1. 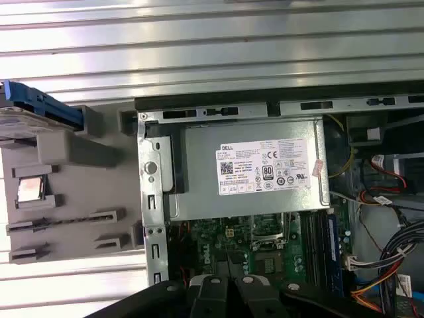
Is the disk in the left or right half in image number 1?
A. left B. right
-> A
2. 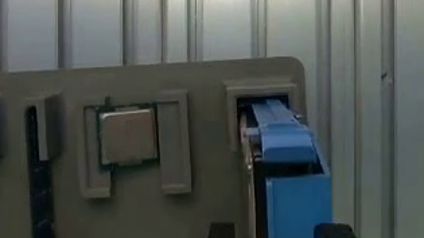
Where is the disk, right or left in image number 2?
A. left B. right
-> B
